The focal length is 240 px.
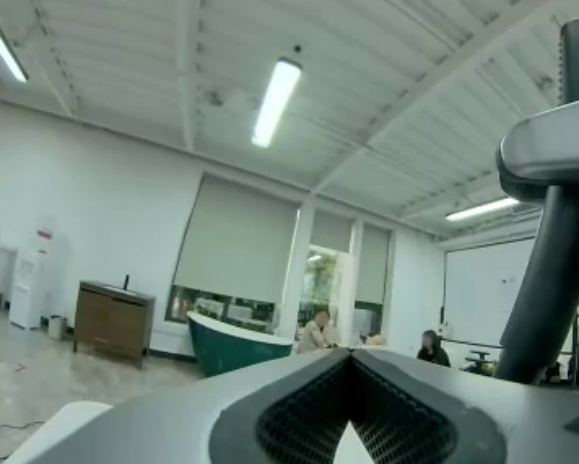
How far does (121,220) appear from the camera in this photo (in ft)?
9.913

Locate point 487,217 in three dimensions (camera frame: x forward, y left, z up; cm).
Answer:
(326.5, -328.0, 24.9)

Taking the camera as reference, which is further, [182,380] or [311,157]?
[311,157]

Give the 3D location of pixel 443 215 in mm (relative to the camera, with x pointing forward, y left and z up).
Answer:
(3721, -2657, 289)

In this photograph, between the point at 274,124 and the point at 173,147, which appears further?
the point at 173,147

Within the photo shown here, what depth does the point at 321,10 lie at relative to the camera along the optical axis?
1302 millimetres

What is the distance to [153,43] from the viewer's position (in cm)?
179.1

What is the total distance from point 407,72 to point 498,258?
170.0cm

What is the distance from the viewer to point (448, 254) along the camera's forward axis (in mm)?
2052

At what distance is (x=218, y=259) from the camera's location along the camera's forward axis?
334.7cm

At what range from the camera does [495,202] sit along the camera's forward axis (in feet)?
7.727

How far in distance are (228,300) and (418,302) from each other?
10.741 ft

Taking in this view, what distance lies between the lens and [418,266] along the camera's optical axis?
413.8 centimetres

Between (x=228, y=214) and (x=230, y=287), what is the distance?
997 millimetres

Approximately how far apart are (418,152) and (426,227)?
2.123m

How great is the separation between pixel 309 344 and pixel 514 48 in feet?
11.444

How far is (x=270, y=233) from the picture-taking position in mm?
3616

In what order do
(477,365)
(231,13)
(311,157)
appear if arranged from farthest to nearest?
(311,157) → (477,365) → (231,13)

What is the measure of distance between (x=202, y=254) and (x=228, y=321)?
3.141 ft

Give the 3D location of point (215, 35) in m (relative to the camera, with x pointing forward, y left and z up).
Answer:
(1.656, 0.655, 1.526)

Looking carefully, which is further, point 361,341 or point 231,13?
point 361,341

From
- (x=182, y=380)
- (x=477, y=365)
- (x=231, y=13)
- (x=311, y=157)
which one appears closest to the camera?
(x=231, y=13)

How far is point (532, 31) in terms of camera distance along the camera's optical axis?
0.811 meters
